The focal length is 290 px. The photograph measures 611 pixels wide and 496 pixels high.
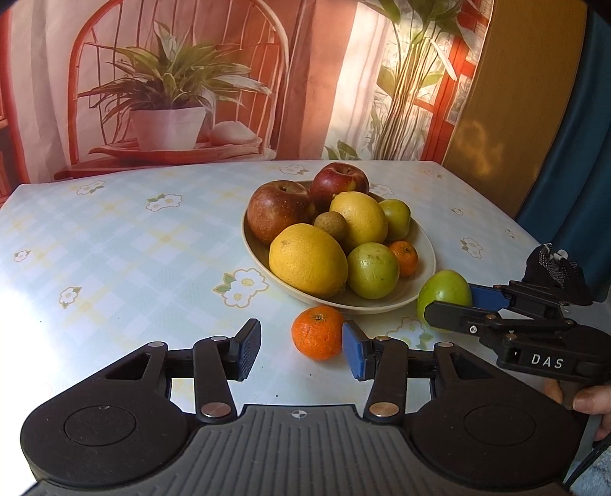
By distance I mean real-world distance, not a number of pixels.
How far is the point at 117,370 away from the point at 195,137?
0.466 m

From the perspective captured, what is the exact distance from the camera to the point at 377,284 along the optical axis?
21.3 centimetres

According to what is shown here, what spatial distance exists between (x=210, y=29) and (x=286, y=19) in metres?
0.126

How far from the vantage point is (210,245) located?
25.7 cm

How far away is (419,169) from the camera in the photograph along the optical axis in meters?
0.513

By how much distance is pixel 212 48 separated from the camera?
346mm

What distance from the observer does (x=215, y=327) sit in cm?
19.5

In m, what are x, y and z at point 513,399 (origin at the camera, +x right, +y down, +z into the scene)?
(0.055, 0.037, 0.052)

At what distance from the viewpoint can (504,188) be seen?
665 millimetres

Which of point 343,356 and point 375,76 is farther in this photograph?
point 375,76

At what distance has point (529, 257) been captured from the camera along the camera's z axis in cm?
32.1

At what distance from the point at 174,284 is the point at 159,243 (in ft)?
0.188

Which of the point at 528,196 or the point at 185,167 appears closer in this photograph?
the point at 185,167

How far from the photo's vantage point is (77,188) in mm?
294

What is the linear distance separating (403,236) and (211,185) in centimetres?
23.6

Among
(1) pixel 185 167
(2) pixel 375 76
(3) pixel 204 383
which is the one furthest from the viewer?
(2) pixel 375 76

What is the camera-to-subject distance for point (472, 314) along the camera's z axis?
148 mm

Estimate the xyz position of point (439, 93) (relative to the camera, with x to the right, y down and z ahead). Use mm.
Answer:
(331, -395, 540)

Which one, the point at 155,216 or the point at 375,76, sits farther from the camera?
the point at 375,76

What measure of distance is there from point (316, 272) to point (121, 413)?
0.155 m

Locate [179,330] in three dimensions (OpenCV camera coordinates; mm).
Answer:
(-86, 51, 187)

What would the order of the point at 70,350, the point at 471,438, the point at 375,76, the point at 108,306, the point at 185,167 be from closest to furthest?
the point at 471,438 → the point at 70,350 → the point at 108,306 → the point at 185,167 → the point at 375,76

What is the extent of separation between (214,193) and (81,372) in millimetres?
245
